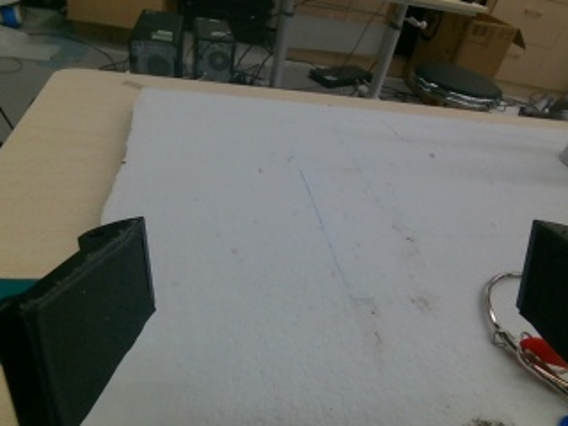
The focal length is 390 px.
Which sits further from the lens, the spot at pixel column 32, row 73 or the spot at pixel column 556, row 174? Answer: My answer is the spot at pixel column 32, row 73.
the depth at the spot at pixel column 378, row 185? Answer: The depth is 31.0 cm.
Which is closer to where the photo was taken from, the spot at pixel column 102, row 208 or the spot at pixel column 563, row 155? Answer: The spot at pixel column 102, row 208 is the nearer one.
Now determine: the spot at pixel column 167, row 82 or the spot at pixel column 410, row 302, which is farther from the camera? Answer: The spot at pixel column 167, row 82 sits farther back.
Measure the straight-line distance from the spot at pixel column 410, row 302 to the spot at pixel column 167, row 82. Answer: It's about 35.9 cm.
